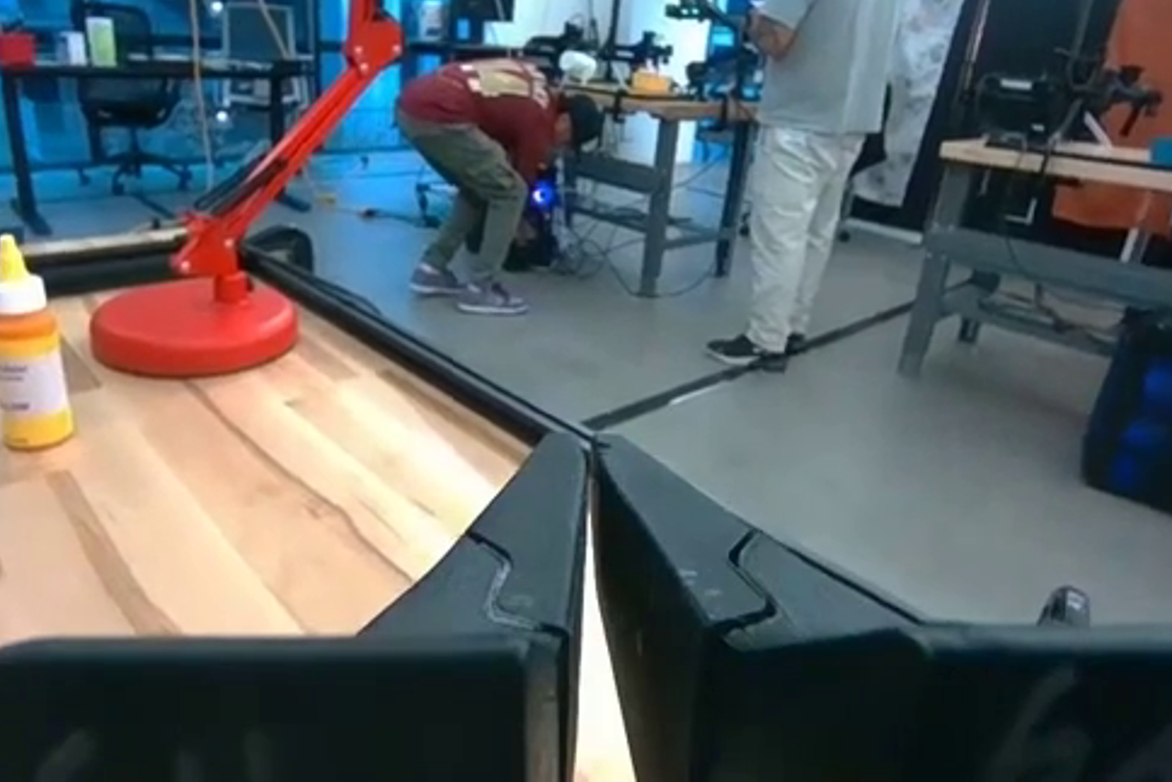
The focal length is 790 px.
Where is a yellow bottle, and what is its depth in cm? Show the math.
Location: (23, 332)
Edges: (4, 235), (42, 445)
Size in the image = √((42 − 4)² + (445 − 235)²) = 213 px
True size ≈ 11.8 cm
Depth = focal length × true size ÷ size in the image = 790 × 11.8 ÷ 213 = 43.8 cm
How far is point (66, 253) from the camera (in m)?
0.706
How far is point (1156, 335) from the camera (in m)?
1.852
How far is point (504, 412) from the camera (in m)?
0.516
